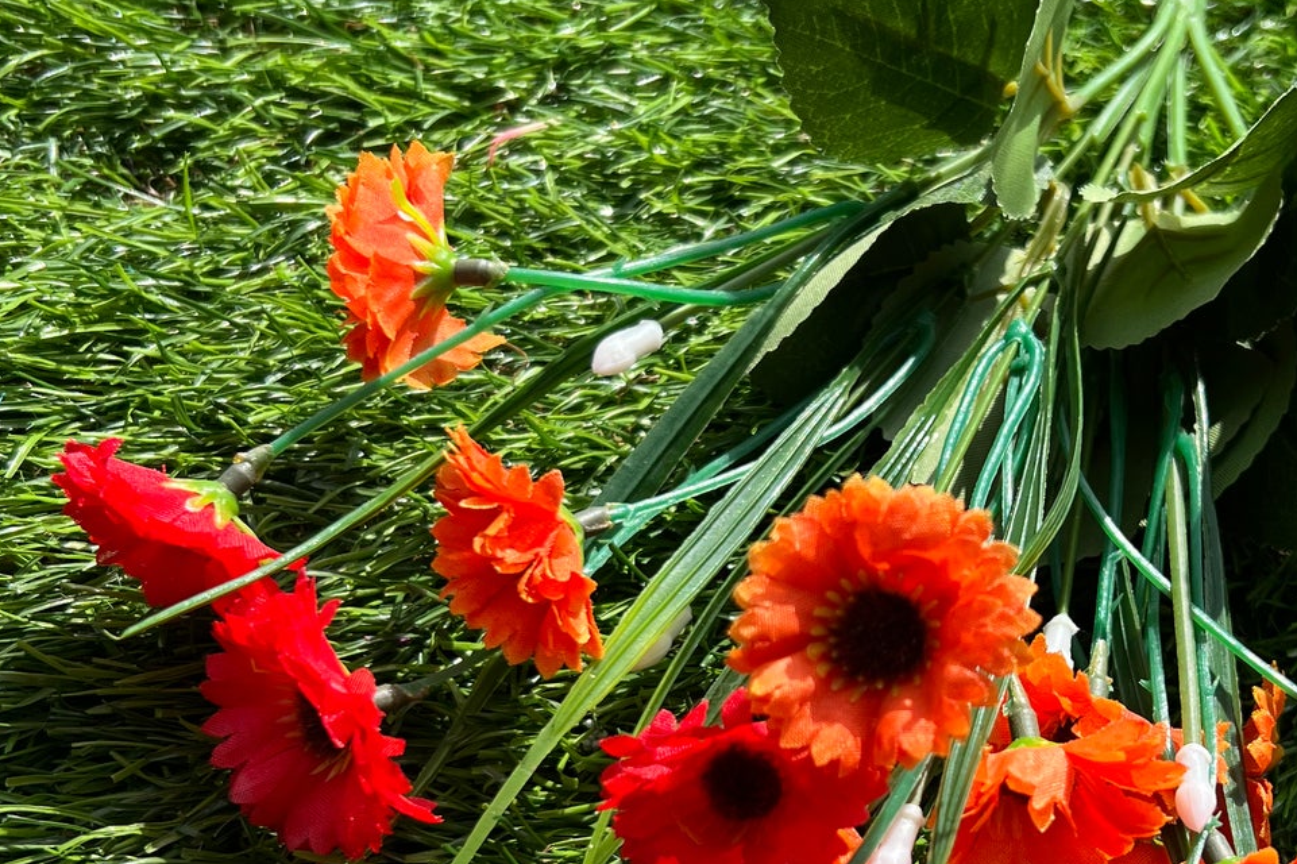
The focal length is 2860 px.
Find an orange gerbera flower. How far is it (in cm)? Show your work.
Position in the image: (879, 623)
Edge pixels: (760, 706), (1004, 542)
Apparent size = √((1004 - 760)² + (706 - 542)²) = 294 px
Real size ≈ 3.5 cm
Depth = focal length · real size / apparent size = 2860 · 3.5 / 294 = 34.0 cm
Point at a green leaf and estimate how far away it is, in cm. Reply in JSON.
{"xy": [1038, 87], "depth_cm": 40.9}
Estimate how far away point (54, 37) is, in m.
0.487
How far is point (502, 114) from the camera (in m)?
0.501
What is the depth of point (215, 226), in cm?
47.3
